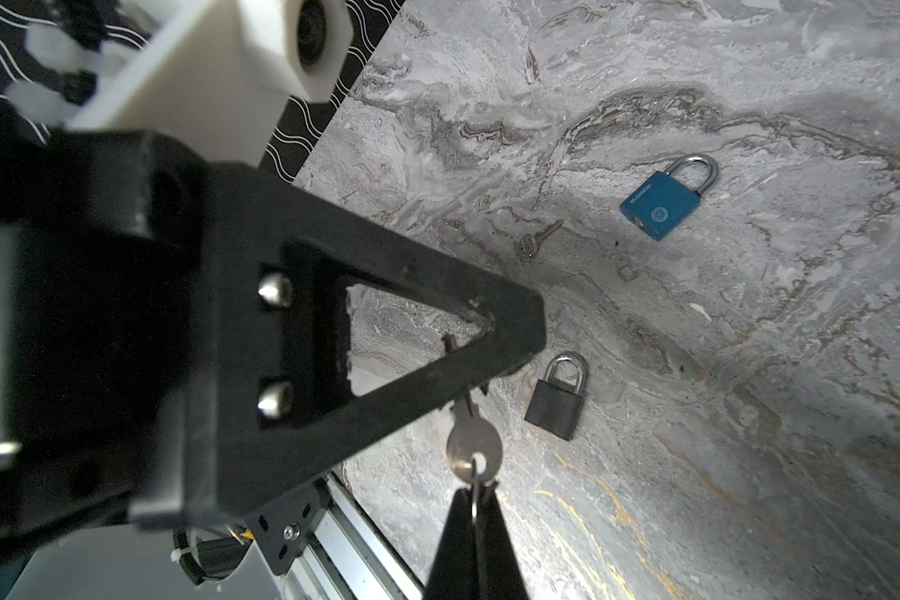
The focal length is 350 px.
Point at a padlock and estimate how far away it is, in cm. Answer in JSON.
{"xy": [662, 202], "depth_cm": 24.1}
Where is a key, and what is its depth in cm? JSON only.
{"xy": [529, 246], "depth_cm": 29.2}
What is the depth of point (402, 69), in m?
0.468
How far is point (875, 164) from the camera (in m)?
0.207
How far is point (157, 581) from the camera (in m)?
0.349
